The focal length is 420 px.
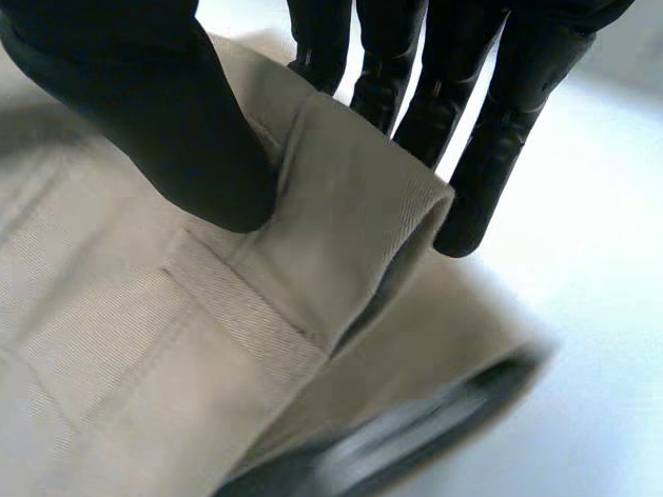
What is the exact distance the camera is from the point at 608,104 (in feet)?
1.65

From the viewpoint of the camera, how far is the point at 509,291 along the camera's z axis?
13.02 inches

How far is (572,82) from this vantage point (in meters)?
0.53

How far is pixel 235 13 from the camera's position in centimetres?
59.9
